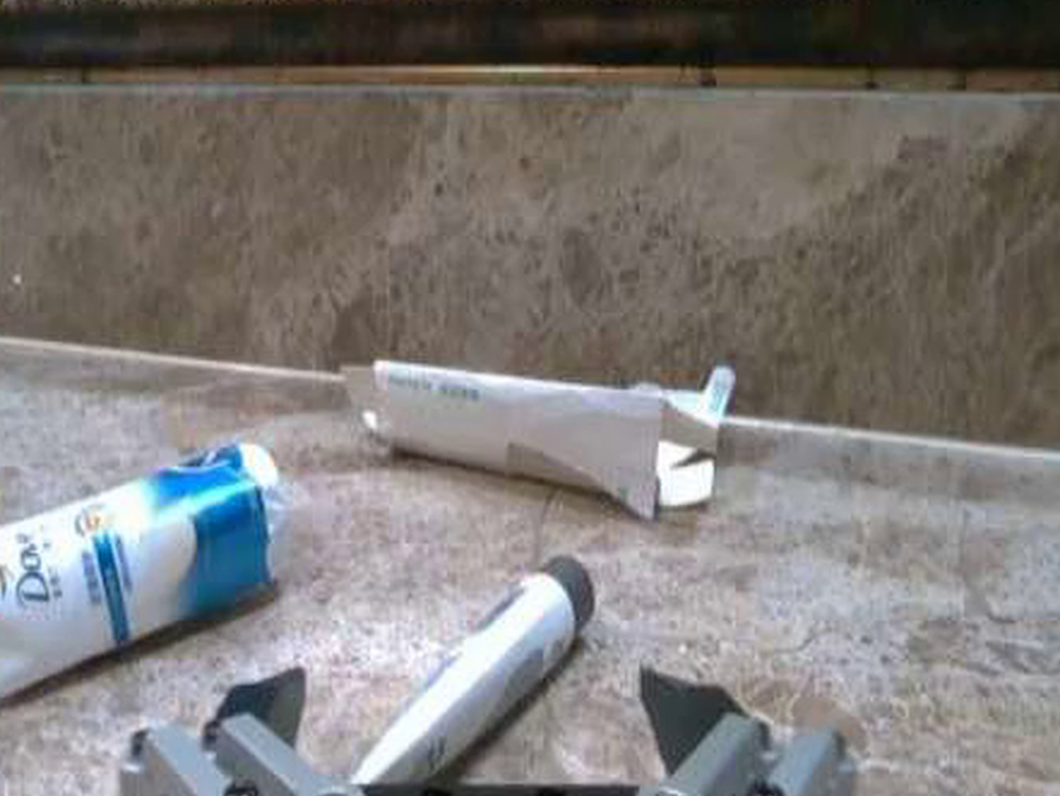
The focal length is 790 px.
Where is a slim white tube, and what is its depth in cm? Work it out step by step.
Pixel: (489, 676)
Edges: (450, 656), (512, 713)
Size in the image = sqrt((512 - 450)**2 + (713 - 656)**2) = 84 px
Actual size ~ 2.4 cm
Distance = focal length * actual size / size in the image = 790 * 2.4 / 84 = 22.6 cm
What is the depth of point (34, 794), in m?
0.217
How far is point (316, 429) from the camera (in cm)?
40.2
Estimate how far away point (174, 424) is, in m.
0.410
